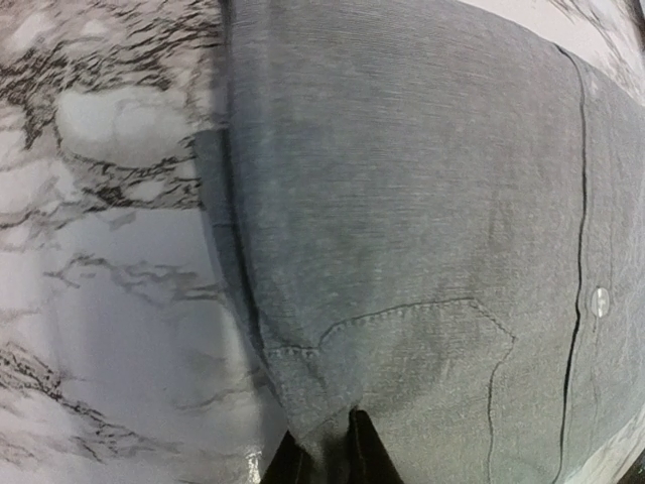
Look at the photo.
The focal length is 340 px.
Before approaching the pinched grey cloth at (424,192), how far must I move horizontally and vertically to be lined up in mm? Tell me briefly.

Translate 31 mm to the right and 59 mm up.

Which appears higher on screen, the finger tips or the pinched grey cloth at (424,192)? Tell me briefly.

The pinched grey cloth at (424,192) is higher in the 2D image.

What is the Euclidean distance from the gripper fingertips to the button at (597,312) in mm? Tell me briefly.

roughly 159 mm

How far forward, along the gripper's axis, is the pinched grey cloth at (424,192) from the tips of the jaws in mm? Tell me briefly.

About 44 mm along the axis.

